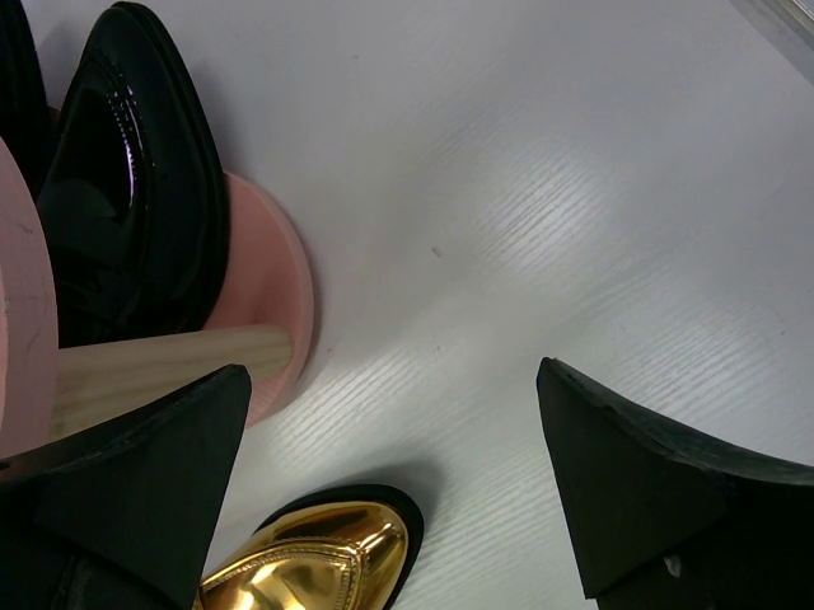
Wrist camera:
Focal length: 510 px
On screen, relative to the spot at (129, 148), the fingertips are lower.
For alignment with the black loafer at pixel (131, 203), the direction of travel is left.
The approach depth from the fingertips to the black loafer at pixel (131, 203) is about 12.1 cm.
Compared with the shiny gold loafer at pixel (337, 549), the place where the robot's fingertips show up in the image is higher.
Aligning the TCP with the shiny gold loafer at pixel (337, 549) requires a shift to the left.
